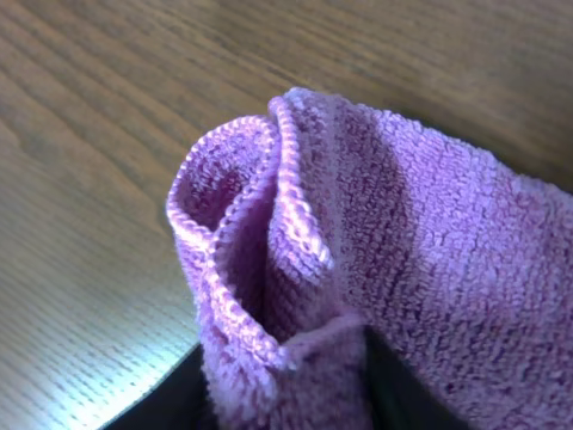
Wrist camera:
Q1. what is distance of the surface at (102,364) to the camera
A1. About 6.5 inches

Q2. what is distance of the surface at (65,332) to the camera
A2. About 6.6 inches

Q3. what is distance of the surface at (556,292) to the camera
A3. About 5.3 inches

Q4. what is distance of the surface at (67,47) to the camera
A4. About 7.7 inches

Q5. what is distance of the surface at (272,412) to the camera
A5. About 2.5 inches

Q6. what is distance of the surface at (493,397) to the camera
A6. About 5.1 inches

